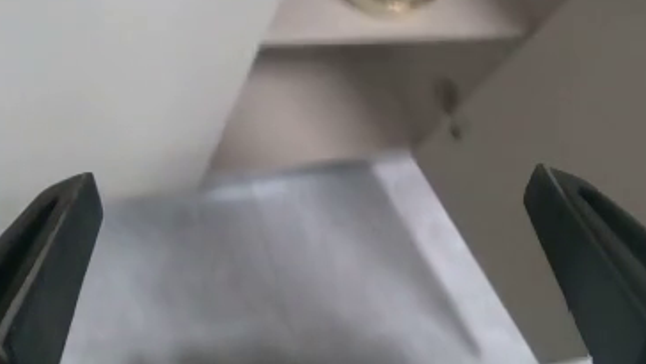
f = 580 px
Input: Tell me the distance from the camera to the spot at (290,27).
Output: ~23.8 inches
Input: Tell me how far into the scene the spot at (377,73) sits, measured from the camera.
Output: ~39.5 inches
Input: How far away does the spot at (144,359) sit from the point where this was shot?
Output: ~30.3 inches
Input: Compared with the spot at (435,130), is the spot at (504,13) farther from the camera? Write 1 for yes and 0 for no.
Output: 0
